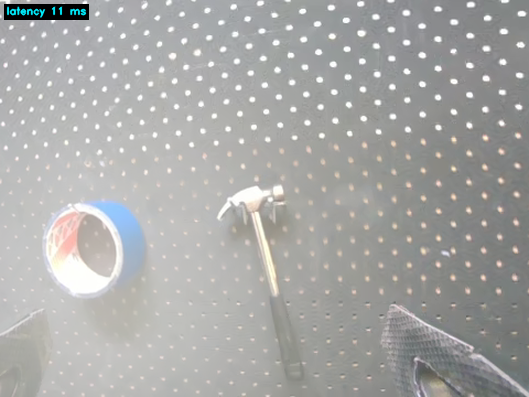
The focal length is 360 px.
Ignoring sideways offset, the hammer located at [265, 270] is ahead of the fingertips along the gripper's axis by 21.2 cm.
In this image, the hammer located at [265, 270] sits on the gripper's right.
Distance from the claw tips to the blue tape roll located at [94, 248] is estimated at 33.6 cm.
